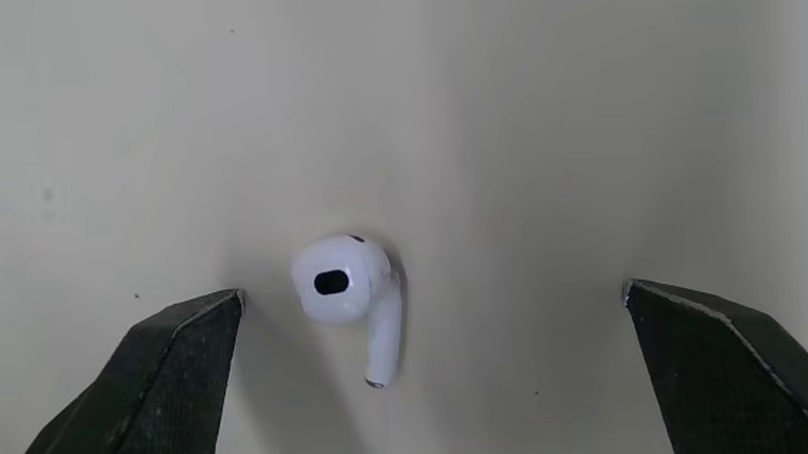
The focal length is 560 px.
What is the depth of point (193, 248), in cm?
10.4
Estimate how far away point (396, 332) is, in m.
0.10
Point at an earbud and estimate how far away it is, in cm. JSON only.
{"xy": [347, 281], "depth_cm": 9.5}
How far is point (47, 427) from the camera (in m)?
0.06
